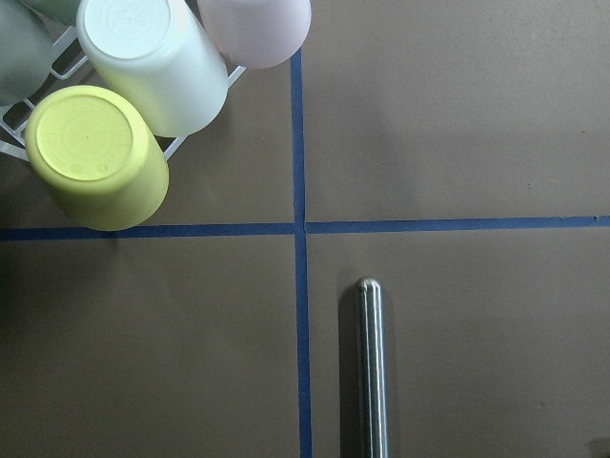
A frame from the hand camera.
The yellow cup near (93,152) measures 6 cm across.
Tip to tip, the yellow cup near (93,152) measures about 9 cm.
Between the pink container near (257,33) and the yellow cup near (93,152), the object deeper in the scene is the pink container.
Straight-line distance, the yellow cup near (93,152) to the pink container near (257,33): 12 cm.
